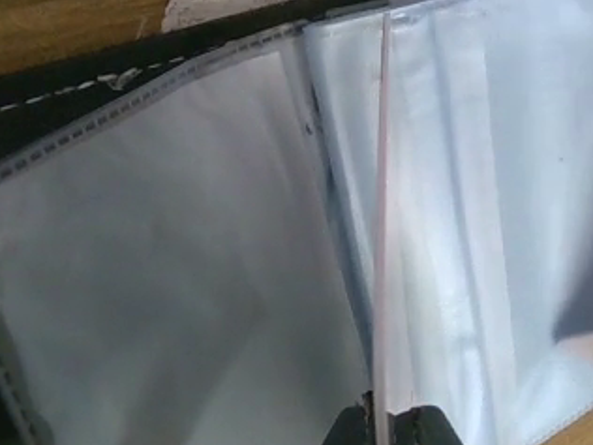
What's the depth to the spot at 47,400? Roughly is fine. Answer in a sentence.
In this image, the depth of the spot at 47,400 is roughly 107 millimeters.
Tell me the distance from the camera to the spot at 396,263. Roughly is fine. Answer in a sentence.
The depth of the spot at 396,263 is 124 millimeters.
I'd like the distance from the camera to the thin credit card at 387,201. Roughly is fine. Answer in a sentence.
The thin credit card at 387,201 is at a depth of 119 millimeters.
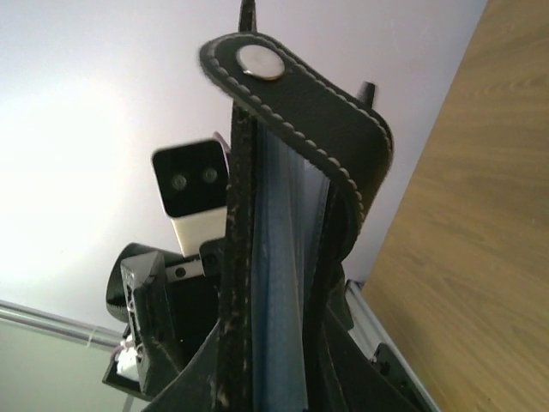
What's the depth to the spot at 226,270? Roughly is fine. Answer in a sentence.
In this image, the depth of the spot at 226,270 is roughly 64 millimeters.
Tell me the distance from the camera to the card holder at 292,129. Roughly is fine. Answer in a sentence.
The depth of the card holder at 292,129 is 64 millimeters.
I'd like the distance from the camera to the spot at 221,16. Roughly is fine. Answer in a sentence.
The spot at 221,16 is at a depth of 616 millimeters.
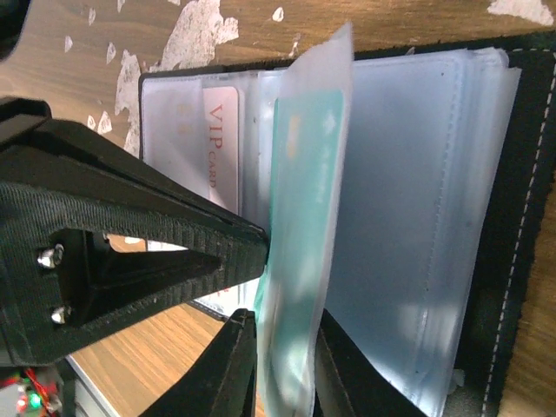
What's the depth to the teal card at 300,192? Roughly is fine. Answer in a sentence.
In this image, the depth of the teal card at 300,192 is roughly 90 millimeters.
Tell me the distance from the camera to the spot at 62,248. Roughly is fine. Answer in a sentence.
The depth of the spot at 62,248 is 93 millimeters.
I'd like the distance from the camera to the spot at 80,38. Roughly is fine. Answer in a sentence.
The spot at 80,38 is at a depth of 194 millimeters.
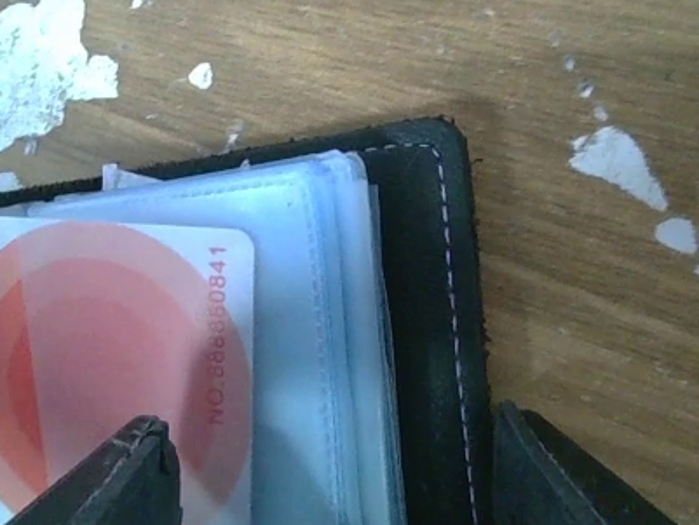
What's the depth to the spot at 407,88? Roughly is fine. Answer in a sentence.
In this image, the depth of the spot at 407,88 is roughly 101 millimeters.
Tell me the distance from the camera to the red card at 103,339. Roughly is fine. Answer in a sentence.
The depth of the red card at 103,339 is 107 millimeters.
I'd like the distance from the camera to the spot at 49,335. Roughly is fine. Answer in a sentence.
The spot at 49,335 is at a depth of 110 millimeters.
